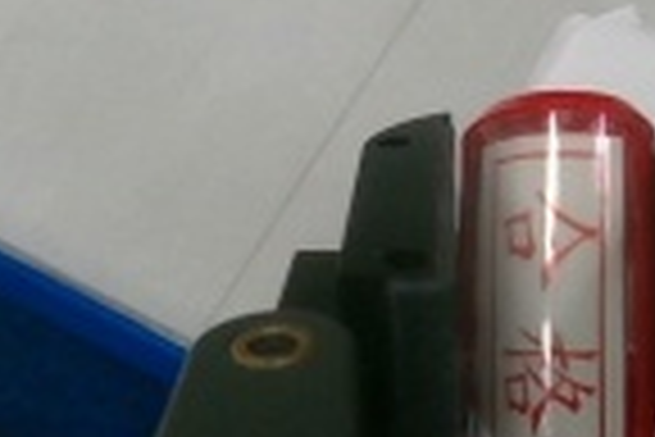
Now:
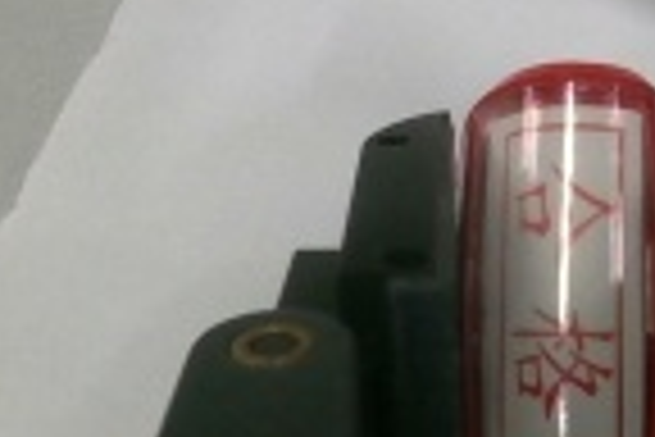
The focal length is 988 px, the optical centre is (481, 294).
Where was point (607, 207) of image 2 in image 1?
moved
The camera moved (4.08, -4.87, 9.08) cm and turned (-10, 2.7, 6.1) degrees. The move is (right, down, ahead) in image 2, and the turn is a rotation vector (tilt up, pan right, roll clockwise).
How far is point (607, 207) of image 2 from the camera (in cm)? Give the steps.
In image 1: it moved, so can't triangulate
Estimated depth ≈ 10.3 cm
